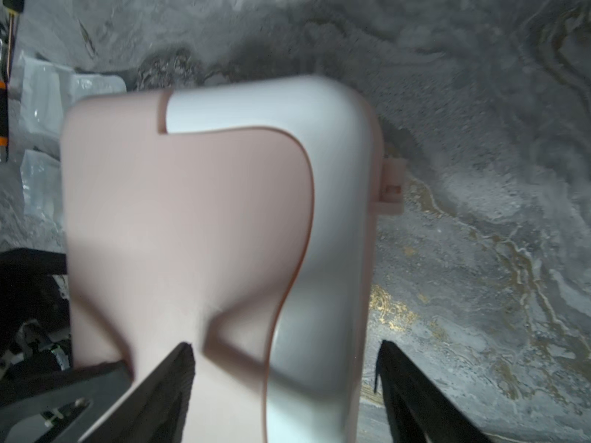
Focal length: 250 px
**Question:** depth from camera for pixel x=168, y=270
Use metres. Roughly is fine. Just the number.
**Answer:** 0.11

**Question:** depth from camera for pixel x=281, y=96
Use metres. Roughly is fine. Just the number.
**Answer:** 0.08

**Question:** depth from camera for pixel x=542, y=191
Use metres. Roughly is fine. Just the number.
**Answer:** 0.18

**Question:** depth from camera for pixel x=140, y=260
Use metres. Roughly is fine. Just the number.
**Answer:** 0.11

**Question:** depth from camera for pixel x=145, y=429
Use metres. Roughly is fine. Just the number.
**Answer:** 0.06

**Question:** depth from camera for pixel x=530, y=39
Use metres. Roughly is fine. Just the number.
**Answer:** 0.18

